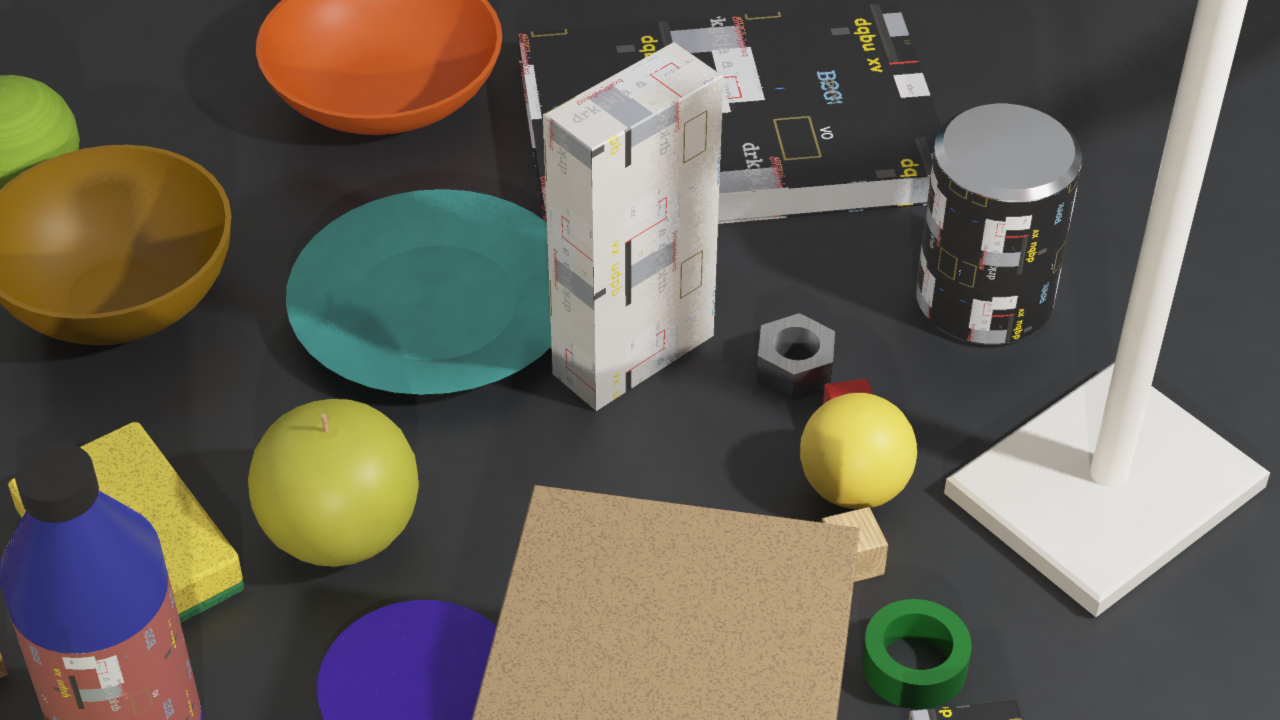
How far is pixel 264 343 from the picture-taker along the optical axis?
115.9 cm

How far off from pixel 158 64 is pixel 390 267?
0.779 ft

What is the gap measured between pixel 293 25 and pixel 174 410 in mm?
290

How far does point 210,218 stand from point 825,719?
48.4cm

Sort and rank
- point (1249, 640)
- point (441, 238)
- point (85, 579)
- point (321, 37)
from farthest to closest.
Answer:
point (321, 37) → point (441, 238) → point (1249, 640) → point (85, 579)

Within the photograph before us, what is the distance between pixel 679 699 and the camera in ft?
2.902

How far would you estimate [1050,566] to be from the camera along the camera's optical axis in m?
1.043

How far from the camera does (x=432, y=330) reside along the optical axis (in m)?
1.160

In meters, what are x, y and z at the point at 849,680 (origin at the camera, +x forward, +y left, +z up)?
(1.010, -0.097, -0.148)

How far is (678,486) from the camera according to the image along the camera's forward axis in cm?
109.1

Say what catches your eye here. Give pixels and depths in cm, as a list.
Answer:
- box [633, 222]: 105.3 cm

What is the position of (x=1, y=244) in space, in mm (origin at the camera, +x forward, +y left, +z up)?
(1164, 339, 61)

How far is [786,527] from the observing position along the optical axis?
947mm

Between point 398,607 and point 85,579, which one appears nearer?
point 85,579

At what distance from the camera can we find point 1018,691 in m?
1.006

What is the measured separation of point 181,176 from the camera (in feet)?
3.904

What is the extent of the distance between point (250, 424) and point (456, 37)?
313 mm

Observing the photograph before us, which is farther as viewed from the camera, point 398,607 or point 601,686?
point 398,607
